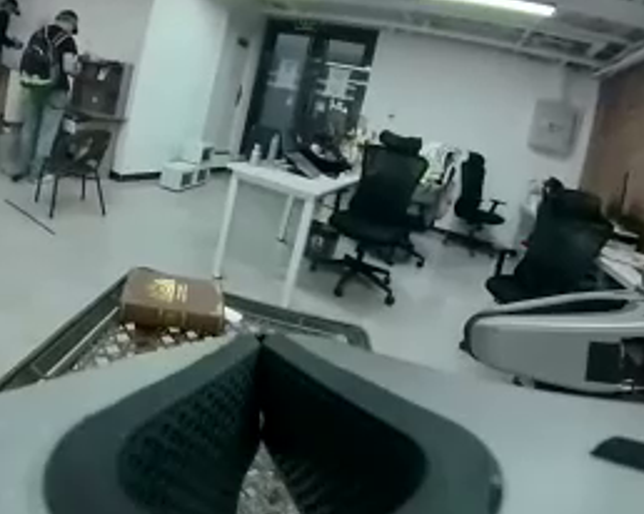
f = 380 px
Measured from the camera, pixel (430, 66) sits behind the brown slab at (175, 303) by 3.82 m.
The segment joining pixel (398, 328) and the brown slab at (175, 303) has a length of 1.92 m.
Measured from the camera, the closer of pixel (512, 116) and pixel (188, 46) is pixel (188, 46).
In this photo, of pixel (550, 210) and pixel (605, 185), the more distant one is pixel (605, 185).
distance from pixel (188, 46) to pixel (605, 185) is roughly 4.97 m
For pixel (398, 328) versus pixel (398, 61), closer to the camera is pixel (398, 328).
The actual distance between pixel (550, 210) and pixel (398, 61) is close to 3.25 m.
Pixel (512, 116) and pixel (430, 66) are 1.26 m apart.
